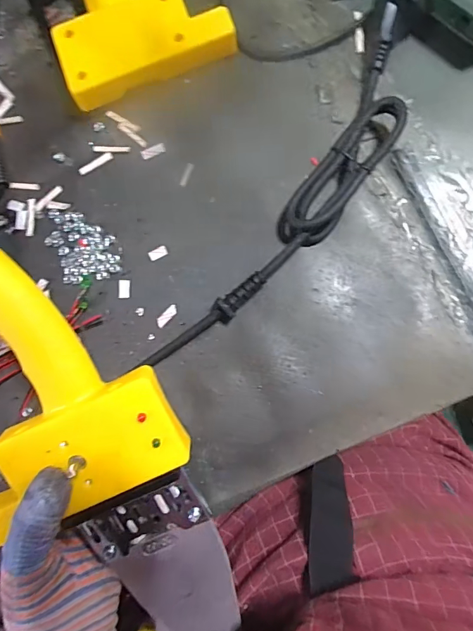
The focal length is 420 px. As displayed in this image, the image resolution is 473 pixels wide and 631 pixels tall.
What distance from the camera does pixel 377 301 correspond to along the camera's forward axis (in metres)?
0.293

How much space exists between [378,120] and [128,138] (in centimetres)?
18.7

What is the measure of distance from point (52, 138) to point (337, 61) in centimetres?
23.1

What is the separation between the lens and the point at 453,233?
28.9cm

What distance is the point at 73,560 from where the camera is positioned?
0.838 feet

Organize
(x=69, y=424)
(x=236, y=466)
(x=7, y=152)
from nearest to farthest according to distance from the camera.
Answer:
1. (x=69, y=424)
2. (x=236, y=466)
3. (x=7, y=152)

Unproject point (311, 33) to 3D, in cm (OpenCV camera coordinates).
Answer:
(5.5, -21.2, 31.8)

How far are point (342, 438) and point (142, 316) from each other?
0.167m

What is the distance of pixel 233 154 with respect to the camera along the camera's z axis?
0.314 m

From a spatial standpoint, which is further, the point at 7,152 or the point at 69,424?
the point at 7,152

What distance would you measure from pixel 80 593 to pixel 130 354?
0.499 ft

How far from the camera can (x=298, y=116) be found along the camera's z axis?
31.0cm

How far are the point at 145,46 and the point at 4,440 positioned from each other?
0.935 ft

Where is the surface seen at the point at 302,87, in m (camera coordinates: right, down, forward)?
(0.048, -0.168, 0.312)

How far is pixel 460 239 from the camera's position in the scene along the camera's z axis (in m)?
0.288

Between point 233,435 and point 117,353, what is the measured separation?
0.106 metres

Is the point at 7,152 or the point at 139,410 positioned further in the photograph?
the point at 7,152

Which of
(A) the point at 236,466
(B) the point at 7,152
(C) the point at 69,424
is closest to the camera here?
(C) the point at 69,424

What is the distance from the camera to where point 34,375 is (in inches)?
9.11

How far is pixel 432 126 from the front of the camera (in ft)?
0.985

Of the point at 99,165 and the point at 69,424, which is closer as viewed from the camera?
the point at 69,424

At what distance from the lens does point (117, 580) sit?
26.8 cm

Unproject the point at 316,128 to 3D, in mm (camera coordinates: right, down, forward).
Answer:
(57, -136, 307)
